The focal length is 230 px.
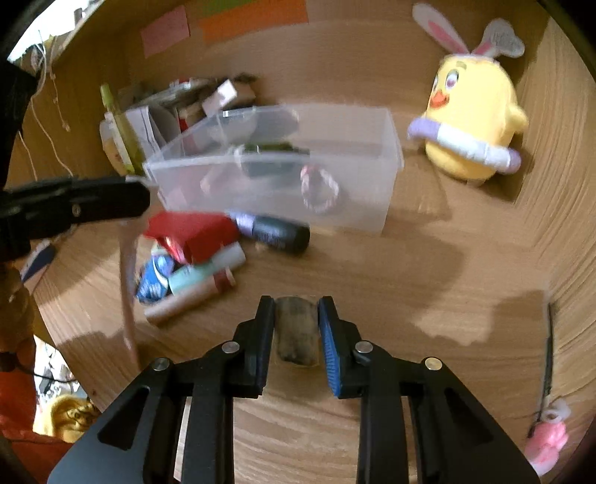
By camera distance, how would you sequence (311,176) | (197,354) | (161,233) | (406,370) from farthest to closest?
(161,233) → (311,176) → (197,354) → (406,370)

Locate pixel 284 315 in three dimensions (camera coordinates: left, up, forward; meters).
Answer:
(0.005, -0.036, 0.118)

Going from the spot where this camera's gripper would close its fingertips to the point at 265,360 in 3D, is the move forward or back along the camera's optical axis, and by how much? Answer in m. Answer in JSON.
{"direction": "back", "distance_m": 0.051}

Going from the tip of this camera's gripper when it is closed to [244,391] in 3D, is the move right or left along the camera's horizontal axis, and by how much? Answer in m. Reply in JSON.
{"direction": "left", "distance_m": 0.018}

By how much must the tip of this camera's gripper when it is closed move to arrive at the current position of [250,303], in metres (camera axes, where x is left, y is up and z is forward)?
(0.034, -0.007, 0.041)

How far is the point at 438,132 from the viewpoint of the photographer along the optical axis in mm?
188

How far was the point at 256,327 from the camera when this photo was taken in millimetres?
93

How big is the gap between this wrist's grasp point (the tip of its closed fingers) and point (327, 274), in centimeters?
5.8

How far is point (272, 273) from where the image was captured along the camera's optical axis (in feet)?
0.617

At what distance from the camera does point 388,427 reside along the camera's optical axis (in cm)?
4.2

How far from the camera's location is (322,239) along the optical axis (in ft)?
0.675

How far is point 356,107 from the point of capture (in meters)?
0.248

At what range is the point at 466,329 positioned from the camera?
0.127 m

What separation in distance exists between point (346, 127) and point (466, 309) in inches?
10.10

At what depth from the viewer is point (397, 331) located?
13.9 cm

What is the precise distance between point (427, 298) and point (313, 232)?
0.117 metres

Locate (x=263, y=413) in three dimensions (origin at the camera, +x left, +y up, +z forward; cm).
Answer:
(1.9, -10.3, 11.4)

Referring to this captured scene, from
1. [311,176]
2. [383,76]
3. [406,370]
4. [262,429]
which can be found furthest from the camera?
[383,76]

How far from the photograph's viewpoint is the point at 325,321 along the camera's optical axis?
99 millimetres

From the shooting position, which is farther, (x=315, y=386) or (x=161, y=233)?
(x=161, y=233)

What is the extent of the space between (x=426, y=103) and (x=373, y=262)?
31.5 cm

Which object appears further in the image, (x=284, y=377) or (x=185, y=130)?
(x=185, y=130)

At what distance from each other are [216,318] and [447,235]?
0.222 meters

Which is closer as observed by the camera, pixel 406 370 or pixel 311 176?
pixel 406 370

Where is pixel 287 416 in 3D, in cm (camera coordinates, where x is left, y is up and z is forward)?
(0.4, -10.3, 11.1)

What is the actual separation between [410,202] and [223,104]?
329 mm

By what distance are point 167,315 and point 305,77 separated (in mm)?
405
